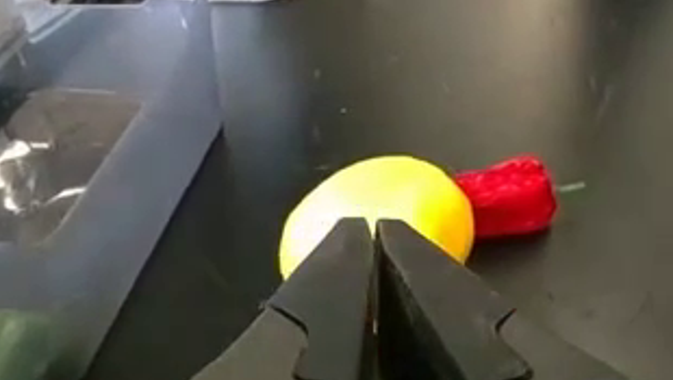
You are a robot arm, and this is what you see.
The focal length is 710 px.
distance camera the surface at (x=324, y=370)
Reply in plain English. The camera sees the surface at (x=324, y=370) at a depth of 6.2 centimetres.
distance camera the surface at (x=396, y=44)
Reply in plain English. The camera sees the surface at (x=396, y=44) at a depth of 35.5 centimetres.
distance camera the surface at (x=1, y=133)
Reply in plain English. The camera sees the surface at (x=1, y=133) at a depth of 33.2 centimetres.
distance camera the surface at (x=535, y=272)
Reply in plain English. The camera sees the surface at (x=535, y=272) at a depth of 24.1 centimetres.
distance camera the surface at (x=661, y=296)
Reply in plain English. The camera sees the surface at (x=661, y=296) at a depth of 22.8 centimetres.
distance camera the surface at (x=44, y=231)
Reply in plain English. The camera sees the surface at (x=44, y=231) at a depth of 27.8 centimetres.
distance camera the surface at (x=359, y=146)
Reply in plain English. The distance between the lens and the surface at (x=359, y=146) is 29.9 centimetres.
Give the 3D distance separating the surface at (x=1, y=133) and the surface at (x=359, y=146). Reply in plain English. The distance of the surface at (x=1, y=133) from the surface at (x=359, y=146) is about 17.5 centimetres.
